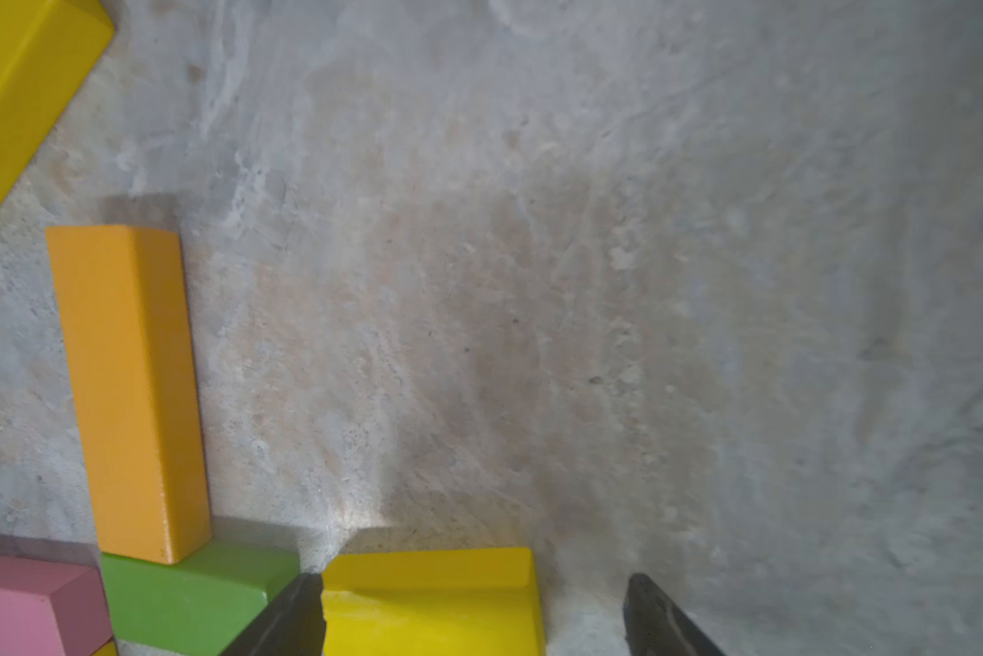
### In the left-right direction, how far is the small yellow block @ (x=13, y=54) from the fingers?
left 11.6 centimeters

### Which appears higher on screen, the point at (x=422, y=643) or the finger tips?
the finger tips

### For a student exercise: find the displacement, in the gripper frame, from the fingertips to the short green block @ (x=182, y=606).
left 8.8 centimeters, then down 2.5 centimeters, then forward 1.2 centimeters

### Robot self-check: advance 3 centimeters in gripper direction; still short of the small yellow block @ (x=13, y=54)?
yes

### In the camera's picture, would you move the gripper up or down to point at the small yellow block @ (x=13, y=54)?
up

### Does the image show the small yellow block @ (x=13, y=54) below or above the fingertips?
above

